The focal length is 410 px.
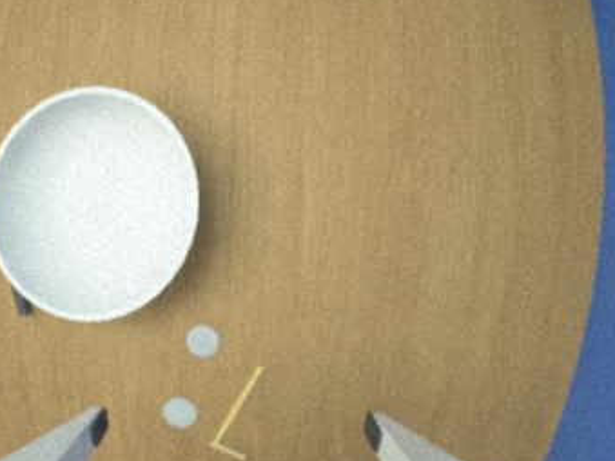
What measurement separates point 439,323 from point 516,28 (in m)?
0.22

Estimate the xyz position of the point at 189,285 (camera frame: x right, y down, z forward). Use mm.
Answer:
(-71, 33, 236)

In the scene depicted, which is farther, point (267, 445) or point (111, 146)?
point (267, 445)

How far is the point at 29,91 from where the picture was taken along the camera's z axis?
0.705 feet

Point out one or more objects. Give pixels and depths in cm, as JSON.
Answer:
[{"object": "bowl", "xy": [91, 204], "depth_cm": 22.2}, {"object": "coin", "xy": [202, 340], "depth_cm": 23.7}, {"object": "hex key", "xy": [234, 411], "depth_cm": 24.0}]

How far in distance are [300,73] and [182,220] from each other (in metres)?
0.11

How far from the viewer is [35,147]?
19.5cm

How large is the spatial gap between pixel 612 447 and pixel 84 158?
50.4 cm

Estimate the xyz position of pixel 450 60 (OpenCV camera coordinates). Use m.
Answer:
(0.097, -0.115, 0.249)

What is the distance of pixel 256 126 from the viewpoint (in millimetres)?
236

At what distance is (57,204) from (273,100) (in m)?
0.14

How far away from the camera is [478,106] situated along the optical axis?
253mm

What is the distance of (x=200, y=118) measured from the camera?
9.11 inches

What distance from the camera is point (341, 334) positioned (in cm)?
25.0

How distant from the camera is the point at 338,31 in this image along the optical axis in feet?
0.78

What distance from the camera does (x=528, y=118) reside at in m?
0.26
